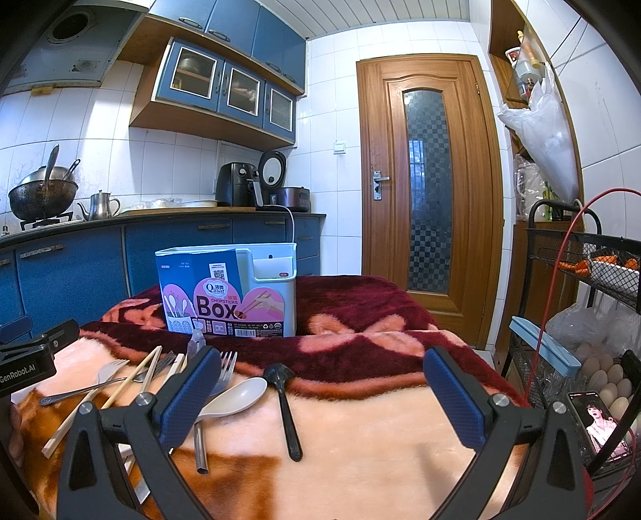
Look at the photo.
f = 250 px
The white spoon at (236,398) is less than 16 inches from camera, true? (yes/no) yes
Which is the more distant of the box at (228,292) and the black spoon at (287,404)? the box
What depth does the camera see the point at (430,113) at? 1126 millimetres
